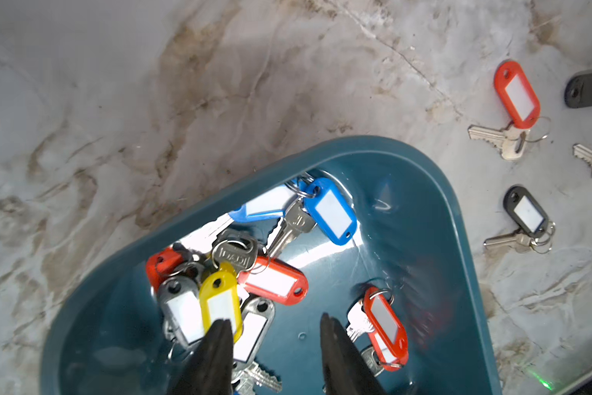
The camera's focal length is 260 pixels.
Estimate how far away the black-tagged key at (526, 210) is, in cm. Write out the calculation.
Physical span ≈ 2.3 cm
Opposite edges: (514, 221), (537, 202)
Span in pixels = √((537 - 514)² + (221 - 202)²) = 30 px
Depth = focal length · physical span / span in pixels = 260 · 2.3 / 30 = 19.9 cm
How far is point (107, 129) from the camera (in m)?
0.13
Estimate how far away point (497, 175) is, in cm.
19.0
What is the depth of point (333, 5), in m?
0.14
